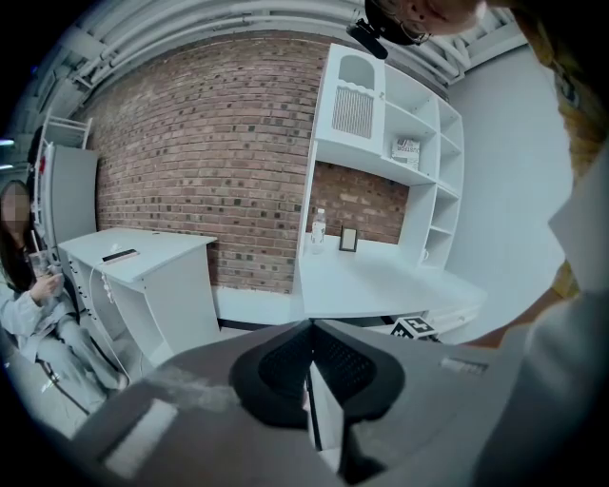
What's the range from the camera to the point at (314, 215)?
89 centimeters
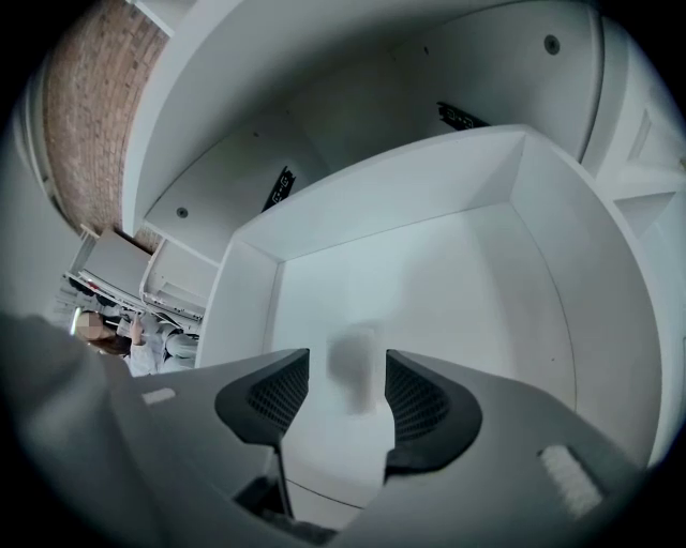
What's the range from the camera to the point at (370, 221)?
17 centimeters
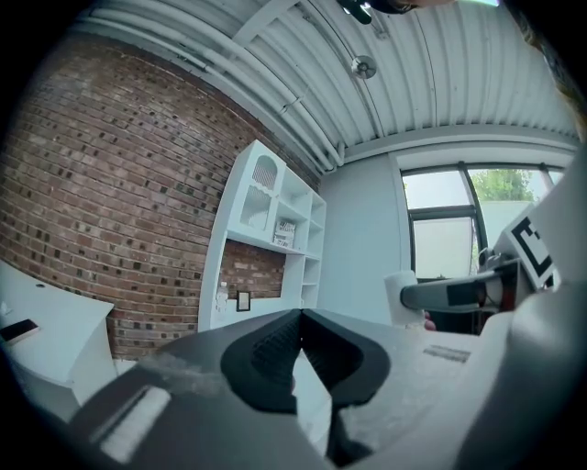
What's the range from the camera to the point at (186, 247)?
73 centimeters
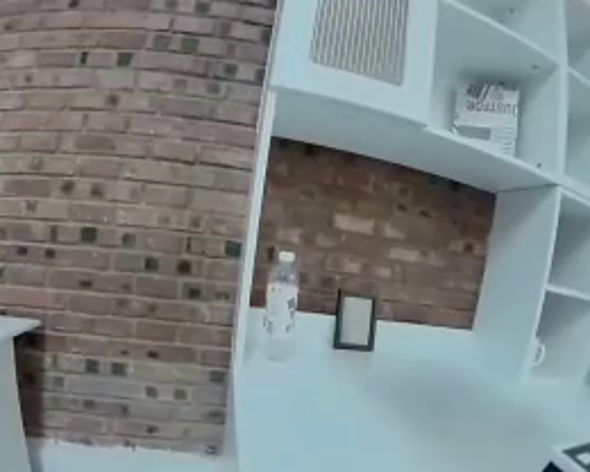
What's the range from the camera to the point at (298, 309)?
91 centimeters
